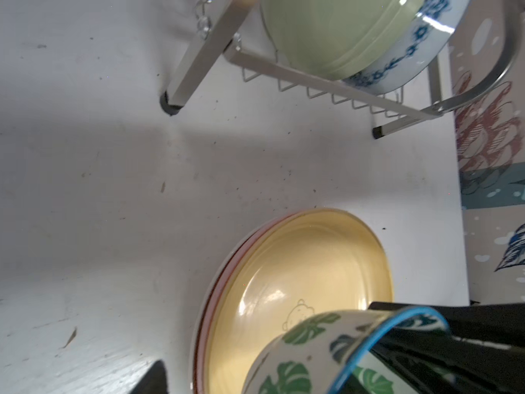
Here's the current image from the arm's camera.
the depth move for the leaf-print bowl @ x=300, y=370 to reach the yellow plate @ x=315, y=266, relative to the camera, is farther
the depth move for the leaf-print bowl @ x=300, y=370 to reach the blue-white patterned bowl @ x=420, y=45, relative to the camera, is farther
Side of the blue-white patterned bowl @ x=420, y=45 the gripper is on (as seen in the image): left
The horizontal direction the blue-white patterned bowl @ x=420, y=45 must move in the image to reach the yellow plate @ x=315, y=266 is left.
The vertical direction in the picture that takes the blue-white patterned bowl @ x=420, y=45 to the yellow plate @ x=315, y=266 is down.
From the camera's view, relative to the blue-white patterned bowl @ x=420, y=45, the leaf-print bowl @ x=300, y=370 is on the left.
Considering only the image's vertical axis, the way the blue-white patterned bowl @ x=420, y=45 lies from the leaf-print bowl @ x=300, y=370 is up.
